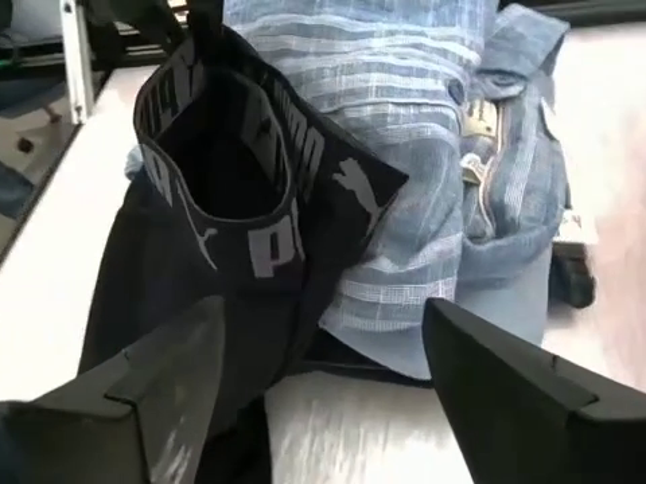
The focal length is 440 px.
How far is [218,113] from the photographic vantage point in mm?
230

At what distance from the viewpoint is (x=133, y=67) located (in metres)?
0.572

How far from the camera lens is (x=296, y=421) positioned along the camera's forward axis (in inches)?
11.56

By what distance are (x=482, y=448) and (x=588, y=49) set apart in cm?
52.0

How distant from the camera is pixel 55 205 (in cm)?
44.1

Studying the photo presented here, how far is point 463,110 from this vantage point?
0.218 metres

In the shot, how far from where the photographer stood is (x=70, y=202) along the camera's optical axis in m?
0.441

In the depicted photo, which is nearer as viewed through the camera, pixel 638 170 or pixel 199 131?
pixel 199 131

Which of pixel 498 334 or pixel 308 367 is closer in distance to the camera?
pixel 498 334

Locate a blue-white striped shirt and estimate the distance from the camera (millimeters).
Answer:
[416, 160], 193 millimeters

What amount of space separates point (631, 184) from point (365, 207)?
0.999 ft

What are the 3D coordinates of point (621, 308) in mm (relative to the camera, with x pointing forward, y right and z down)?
(314, 203, 46)

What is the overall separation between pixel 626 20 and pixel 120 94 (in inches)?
23.10

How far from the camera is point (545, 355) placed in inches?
3.06

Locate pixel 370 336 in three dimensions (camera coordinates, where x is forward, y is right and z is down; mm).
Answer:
(219, 23, 47)

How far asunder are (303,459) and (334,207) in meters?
0.183

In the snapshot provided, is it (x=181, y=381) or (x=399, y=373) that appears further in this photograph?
(x=399, y=373)

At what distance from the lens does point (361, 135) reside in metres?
0.203
